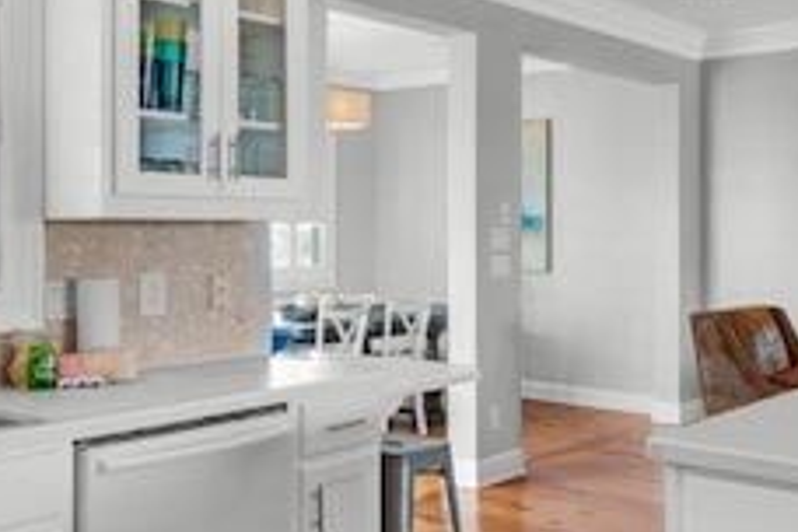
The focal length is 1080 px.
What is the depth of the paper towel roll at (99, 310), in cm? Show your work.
Edges: (95, 277), (98, 350)
Actual size ≈ 20.0 cm
Size in pixels = √((98 - 95)² + (350 - 277)²) = 73 px
Depth = focal length · actual size / size in pixels = 1080 · 20.0 / 73 = 295.9 cm
